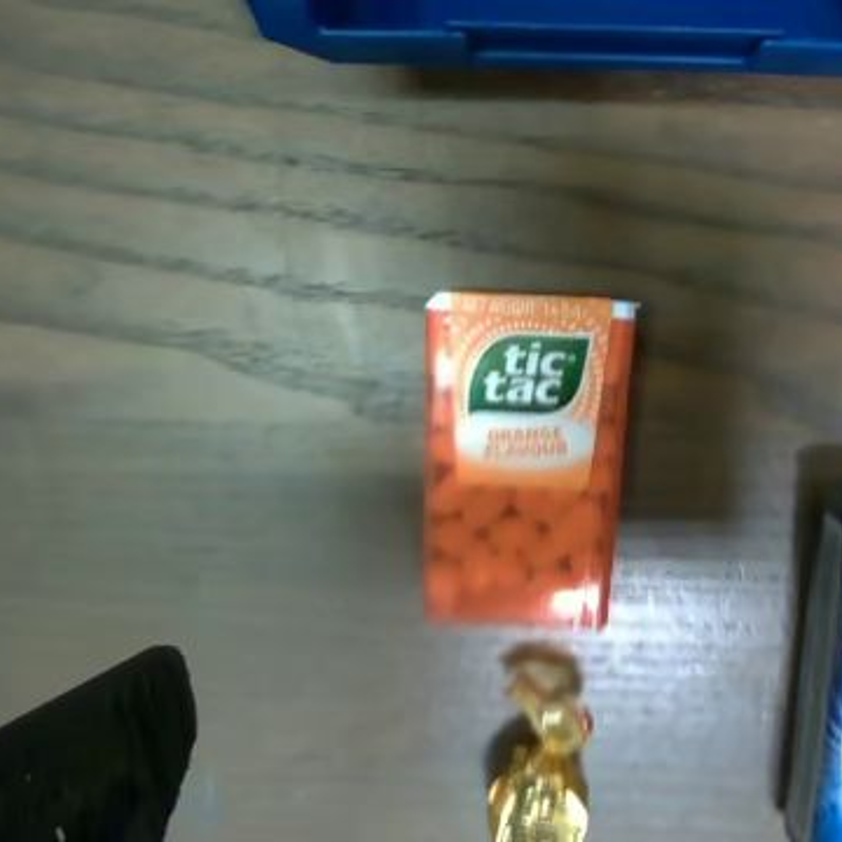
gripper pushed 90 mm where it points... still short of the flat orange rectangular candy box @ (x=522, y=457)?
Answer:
Nope.
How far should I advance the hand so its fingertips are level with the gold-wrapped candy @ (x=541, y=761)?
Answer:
About 0.041 m along the axis.
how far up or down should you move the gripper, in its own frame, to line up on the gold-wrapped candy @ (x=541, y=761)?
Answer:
The gripper should go 0.061 m down.
